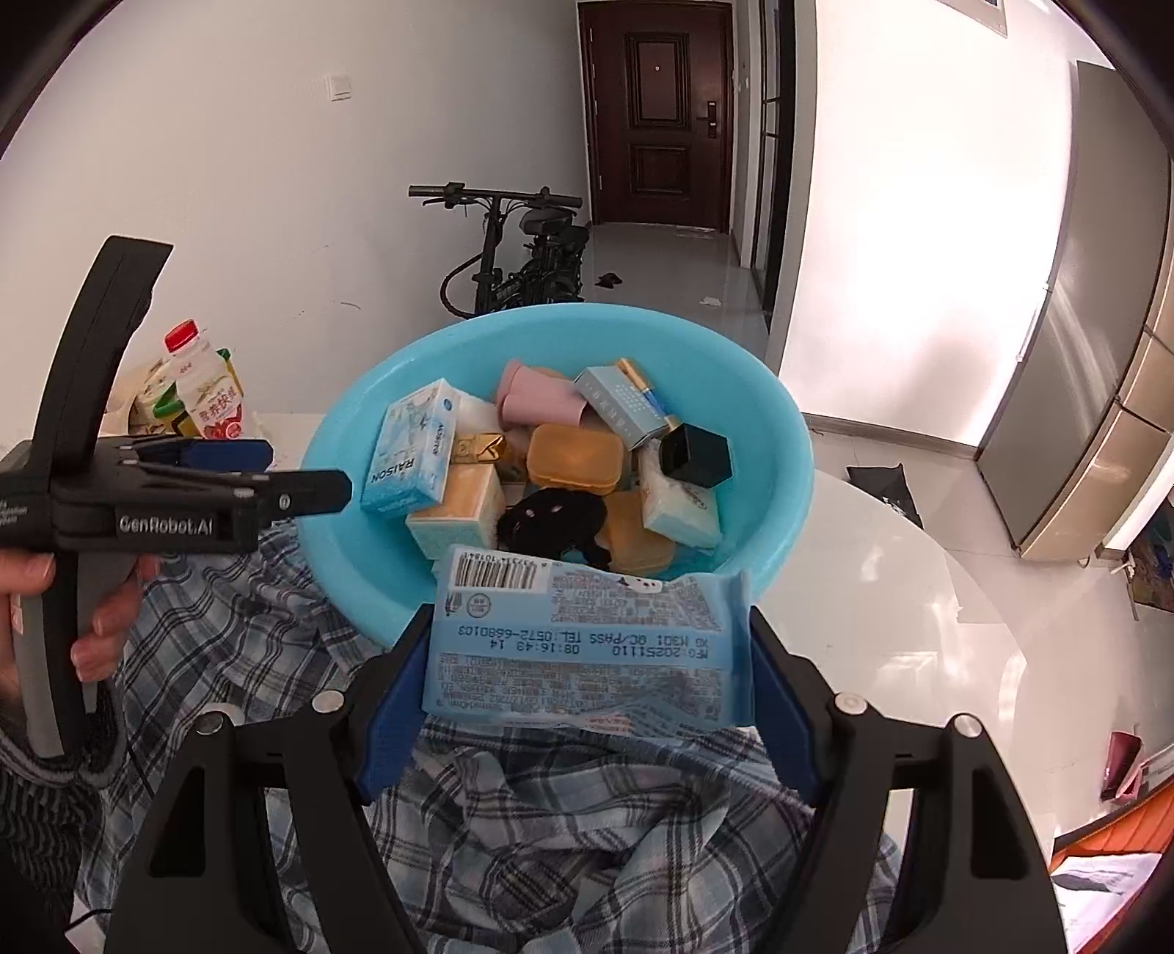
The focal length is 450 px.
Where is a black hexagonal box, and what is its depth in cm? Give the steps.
Position in the image: (695, 456)
Edges: (660, 444), (731, 468)
Apparent span = √((731 - 660)² + (468 - 444)²) = 75 px
True span ≈ 5.2 cm
Depth = focal length · true span / apparent span = 450 · 5.2 / 75 = 31.2 cm
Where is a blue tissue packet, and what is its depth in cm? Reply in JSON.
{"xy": [587, 646], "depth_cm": 9.1}
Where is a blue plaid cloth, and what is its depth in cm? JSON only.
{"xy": [587, 829], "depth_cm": 16.6}
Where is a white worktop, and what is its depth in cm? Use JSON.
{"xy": [866, 587], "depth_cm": 29.3}
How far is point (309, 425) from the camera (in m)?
0.481
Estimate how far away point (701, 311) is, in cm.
226.3
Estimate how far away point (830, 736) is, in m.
0.063
